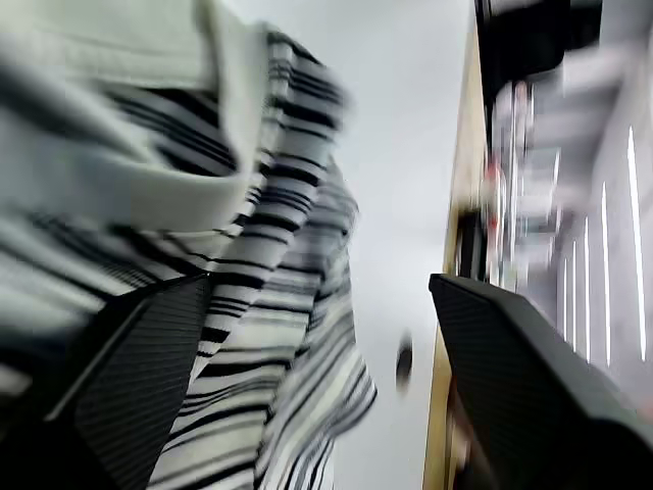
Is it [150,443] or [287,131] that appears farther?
[287,131]

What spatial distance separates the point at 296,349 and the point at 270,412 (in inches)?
1.00

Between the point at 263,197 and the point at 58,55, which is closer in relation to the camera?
the point at 58,55

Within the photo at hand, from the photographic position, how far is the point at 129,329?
0.062 m

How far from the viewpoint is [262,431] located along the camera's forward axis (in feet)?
0.381

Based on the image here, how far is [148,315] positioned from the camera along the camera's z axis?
67 mm

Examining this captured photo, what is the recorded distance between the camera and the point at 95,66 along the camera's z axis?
66 millimetres

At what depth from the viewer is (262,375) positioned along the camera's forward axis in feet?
0.378

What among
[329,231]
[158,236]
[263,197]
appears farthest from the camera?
[329,231]

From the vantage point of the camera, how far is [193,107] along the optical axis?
86 mm

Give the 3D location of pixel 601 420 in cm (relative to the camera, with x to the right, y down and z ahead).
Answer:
(4.2, 2.4, 4.6)

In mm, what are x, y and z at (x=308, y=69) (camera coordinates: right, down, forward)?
(-6, -77, 123)

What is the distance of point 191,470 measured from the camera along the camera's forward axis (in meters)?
0.095

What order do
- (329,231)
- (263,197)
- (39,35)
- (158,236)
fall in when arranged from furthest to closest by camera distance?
(329,231)
(263,197)
(158,236)
(39,35)

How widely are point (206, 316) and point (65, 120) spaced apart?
0.190 feet

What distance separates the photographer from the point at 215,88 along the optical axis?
91 mm

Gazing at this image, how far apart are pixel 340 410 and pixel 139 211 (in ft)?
0.460

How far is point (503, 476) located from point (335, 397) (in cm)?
10.2

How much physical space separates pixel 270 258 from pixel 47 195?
6.1 centimetres

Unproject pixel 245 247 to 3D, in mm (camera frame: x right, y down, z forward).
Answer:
(-26, -6, 104)

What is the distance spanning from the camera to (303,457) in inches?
5.59

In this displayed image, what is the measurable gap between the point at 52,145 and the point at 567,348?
0.108 m

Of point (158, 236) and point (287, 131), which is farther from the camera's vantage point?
point (287, 131)
